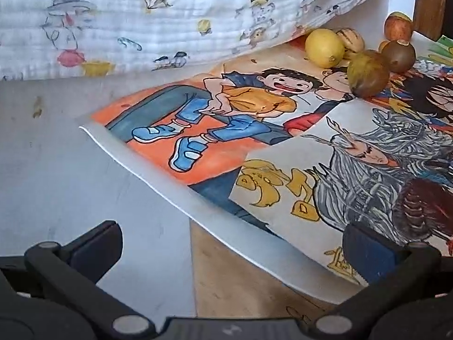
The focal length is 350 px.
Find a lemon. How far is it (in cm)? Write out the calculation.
Pixel: (324, 48)
Edges: (309, 33), (339, 63)
Apparent size = √((339 - 309)² + (63 - 33)²) = 42 px
True size ≈ 5.8 cm
Distance from the camera = focal length × true size / apparent size = 350 × 5.8 / 42 = 48.3 cm
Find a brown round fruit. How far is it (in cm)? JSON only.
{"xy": [399, 53], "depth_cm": 45.5}
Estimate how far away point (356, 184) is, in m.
0.230
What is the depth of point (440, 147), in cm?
28.7
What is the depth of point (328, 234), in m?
0.177
